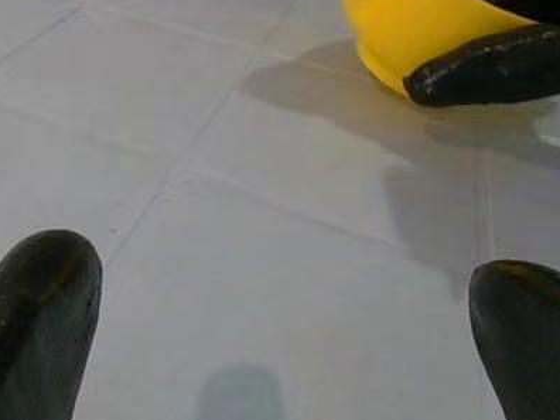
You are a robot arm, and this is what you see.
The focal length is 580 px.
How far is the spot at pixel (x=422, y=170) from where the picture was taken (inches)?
8.9

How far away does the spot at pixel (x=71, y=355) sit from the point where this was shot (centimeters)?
8.3

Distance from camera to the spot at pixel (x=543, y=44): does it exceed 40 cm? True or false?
false

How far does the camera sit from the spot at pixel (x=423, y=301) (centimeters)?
17.3

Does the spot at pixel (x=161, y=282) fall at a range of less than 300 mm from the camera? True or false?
true

